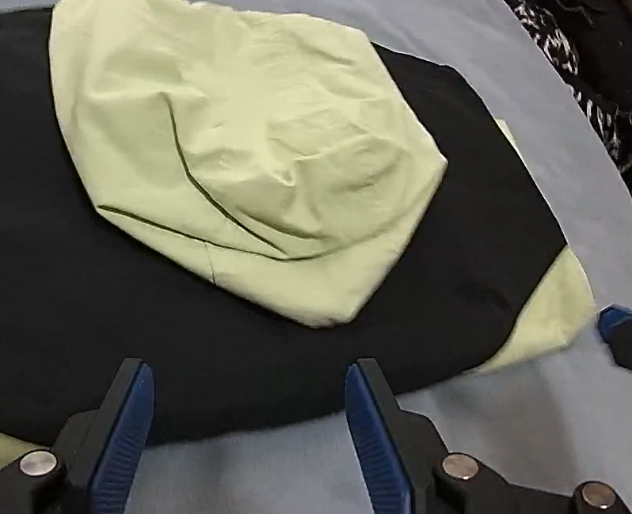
| depth reading for pixel (x=247, y=333) | 0.239 metres |
| pixel (x=79, y=151) distance from lens | 0.232 metres |
| nearer to lens (pixel (x=340, y=177) / pixel (x=56, y=375)) | Pixel (x=56, y=375) |
| pixel (x=9, y=414) depth from viewpoint | 0.163 metres |
| which nearer pixel (x=102, y=461) or pixel (x=561, y=124) | Pixel (x=102, y=461) |
| 3D distance between pixel (x=79, y=151) and pixel (x=247, y=333) | 0.130 metres |
